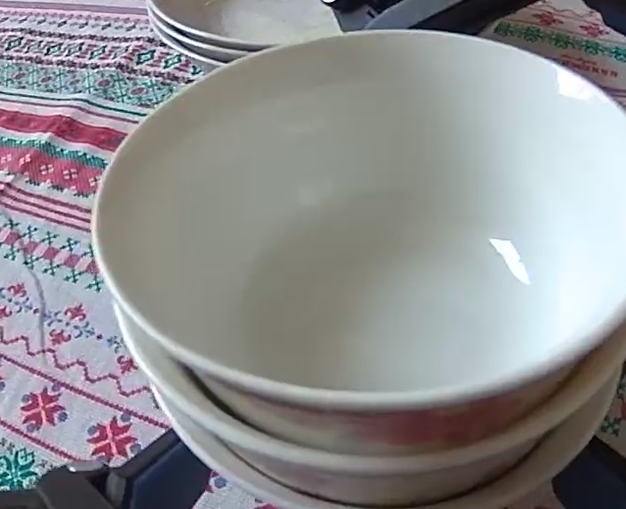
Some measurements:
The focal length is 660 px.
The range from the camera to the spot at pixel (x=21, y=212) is 261 millimeters.
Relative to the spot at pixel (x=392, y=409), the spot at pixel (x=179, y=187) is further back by 61 millimeters.
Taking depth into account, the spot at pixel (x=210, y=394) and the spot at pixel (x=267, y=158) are 77 millimeters apart.
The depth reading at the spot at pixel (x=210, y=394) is 99 millimeters.
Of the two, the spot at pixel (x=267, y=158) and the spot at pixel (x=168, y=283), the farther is the spot at pixel (x=267, y=158).
